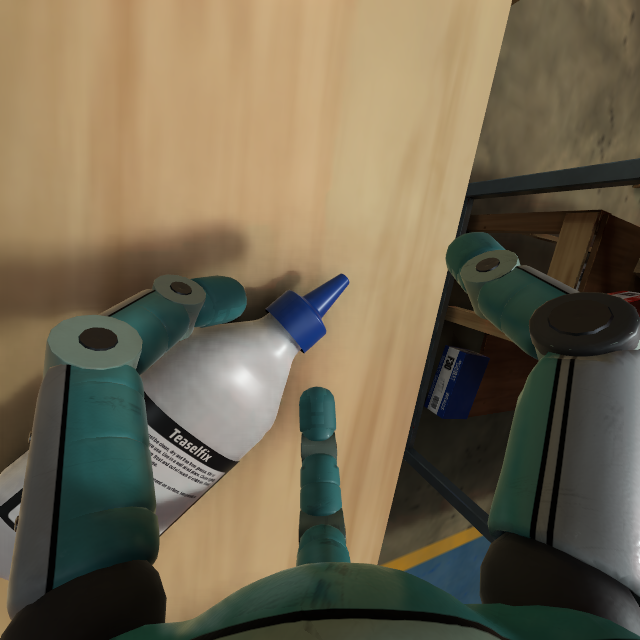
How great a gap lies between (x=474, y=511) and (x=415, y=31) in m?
1.328

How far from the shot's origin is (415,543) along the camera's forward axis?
1.683m

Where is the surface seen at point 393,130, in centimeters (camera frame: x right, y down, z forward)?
(4.1, -10.6, 17.2)

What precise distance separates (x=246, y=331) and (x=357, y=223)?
91mm

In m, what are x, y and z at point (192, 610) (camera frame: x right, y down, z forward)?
(-0.082, 0.187, 0.197)

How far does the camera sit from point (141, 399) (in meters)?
0.067

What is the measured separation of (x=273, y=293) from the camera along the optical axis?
6.53 inches

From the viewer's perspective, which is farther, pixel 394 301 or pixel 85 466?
pixel 394 301

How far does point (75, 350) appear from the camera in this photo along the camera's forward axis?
0.064m

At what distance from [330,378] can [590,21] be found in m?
1.953

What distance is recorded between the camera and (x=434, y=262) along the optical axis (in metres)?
0.211

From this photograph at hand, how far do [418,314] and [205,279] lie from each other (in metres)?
0.155

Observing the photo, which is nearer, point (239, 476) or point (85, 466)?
point (85, 466)

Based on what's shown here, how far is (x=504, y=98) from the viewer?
3.770 feet

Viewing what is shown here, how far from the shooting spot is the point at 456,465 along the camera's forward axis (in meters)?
1.660

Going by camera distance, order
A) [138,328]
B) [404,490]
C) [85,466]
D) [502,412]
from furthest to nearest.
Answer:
[502,412] → [404,490] → [138,328] → [85,466]

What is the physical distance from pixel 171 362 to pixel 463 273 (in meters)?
0.110

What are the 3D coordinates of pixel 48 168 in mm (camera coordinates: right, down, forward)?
(-101, -57, 114)

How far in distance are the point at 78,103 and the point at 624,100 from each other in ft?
7.484

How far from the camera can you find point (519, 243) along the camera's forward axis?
1407 millimetres

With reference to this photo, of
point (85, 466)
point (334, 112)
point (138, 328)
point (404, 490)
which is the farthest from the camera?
point (404, 490)

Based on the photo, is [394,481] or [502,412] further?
[502,412]

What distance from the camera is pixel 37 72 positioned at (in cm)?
10.7
